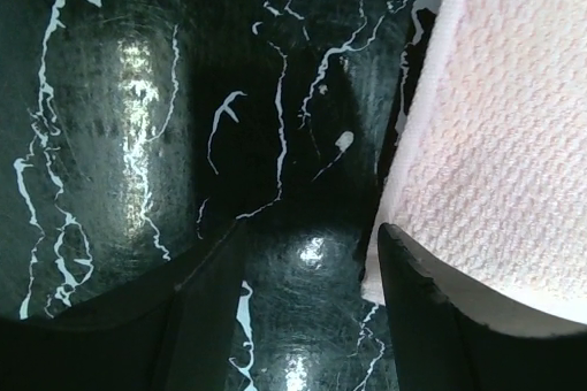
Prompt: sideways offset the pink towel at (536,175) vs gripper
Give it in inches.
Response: Roughly 3.1 inches to the right for the pink towel at (536,175).

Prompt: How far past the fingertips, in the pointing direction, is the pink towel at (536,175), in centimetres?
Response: 2.0 centimetres along the approach axis.

